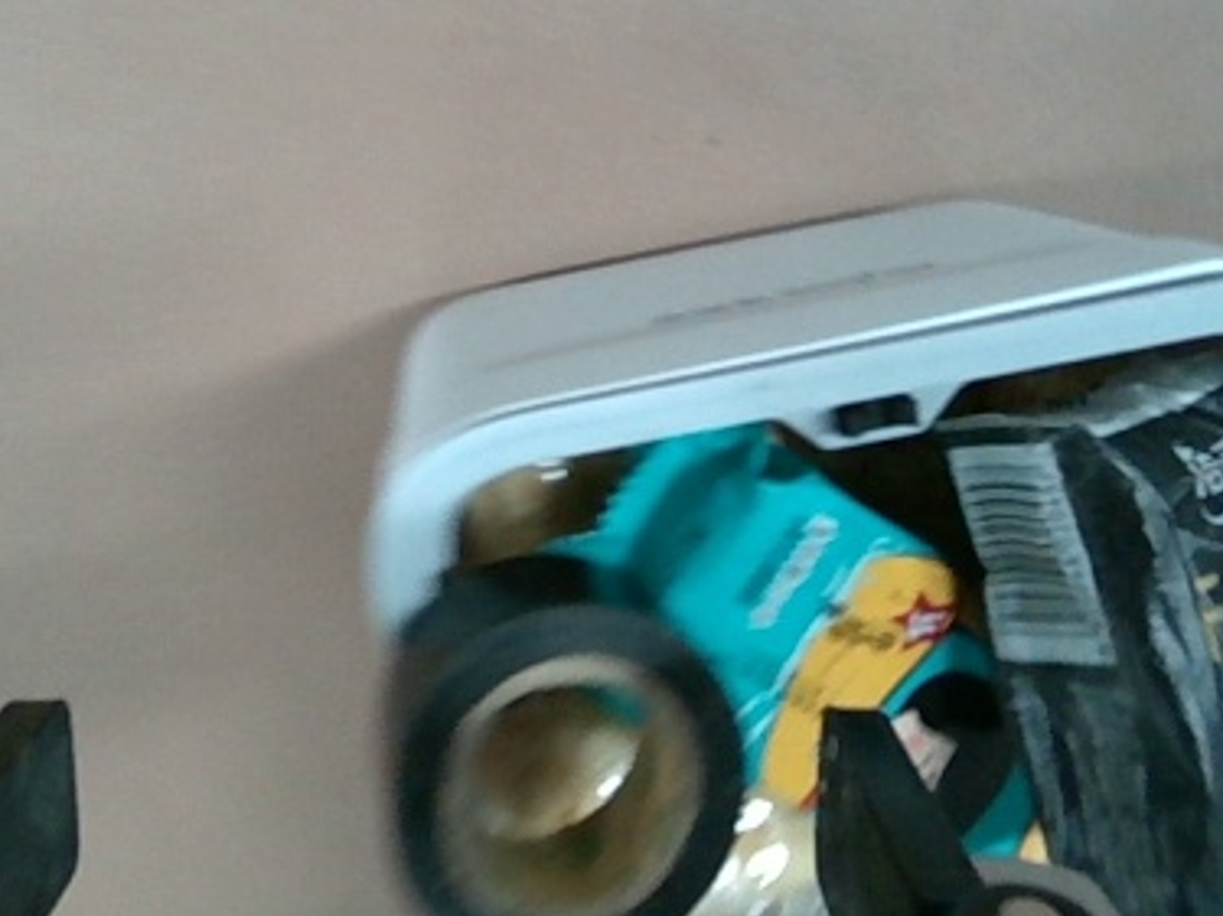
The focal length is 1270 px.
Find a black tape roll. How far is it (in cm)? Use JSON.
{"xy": [549, 852], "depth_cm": 17.7}
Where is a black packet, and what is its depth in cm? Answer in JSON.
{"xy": [1185, 653], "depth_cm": 17.3}
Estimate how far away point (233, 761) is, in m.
0.31
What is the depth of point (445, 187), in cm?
28.4
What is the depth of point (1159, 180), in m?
0.29
